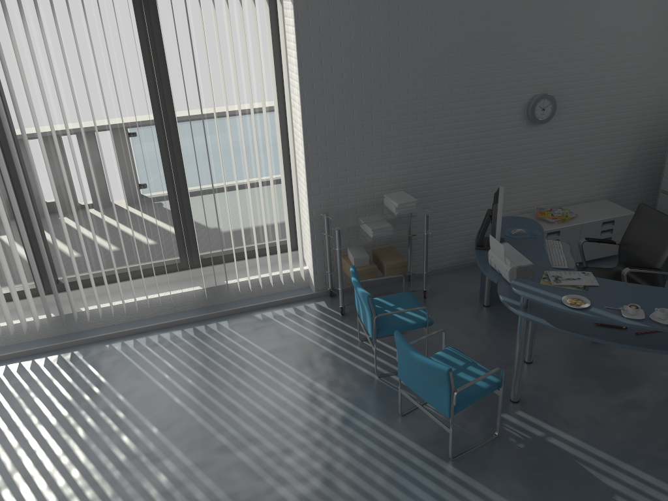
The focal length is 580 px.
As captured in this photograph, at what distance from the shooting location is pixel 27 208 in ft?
15.9

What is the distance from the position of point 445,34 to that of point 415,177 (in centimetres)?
123

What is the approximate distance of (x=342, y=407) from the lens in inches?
159

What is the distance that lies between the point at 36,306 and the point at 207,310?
1.50 meters

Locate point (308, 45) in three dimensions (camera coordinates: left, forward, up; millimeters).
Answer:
(197, 4526, 1600)

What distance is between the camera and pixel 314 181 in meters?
4.99

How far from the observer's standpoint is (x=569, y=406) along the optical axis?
393 centimetres

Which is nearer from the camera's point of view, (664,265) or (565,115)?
(664,265)

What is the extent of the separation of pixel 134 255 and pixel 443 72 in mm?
3230

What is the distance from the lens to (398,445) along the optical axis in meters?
3.67

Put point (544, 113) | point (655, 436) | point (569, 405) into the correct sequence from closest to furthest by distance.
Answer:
point (655, 436)
point (569, 405)
point (544, 113)

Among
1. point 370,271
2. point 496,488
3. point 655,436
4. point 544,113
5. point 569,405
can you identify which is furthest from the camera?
point 544,113

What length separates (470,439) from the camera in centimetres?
369

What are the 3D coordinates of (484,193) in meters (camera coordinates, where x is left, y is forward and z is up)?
(-1.45, 5.57, 0.55)

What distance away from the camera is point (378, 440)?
3730 millimetres

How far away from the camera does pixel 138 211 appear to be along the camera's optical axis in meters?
5.23

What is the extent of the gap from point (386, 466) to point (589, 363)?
1.85m

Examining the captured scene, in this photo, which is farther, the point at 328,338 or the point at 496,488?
the point at 328,338

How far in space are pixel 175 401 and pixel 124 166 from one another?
6.98ft

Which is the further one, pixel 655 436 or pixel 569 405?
pixel 569 405

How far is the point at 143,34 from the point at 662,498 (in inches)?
188

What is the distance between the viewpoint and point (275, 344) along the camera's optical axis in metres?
4.76

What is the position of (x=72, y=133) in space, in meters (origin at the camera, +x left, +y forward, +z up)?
(2.18, 4.80, 0.97)
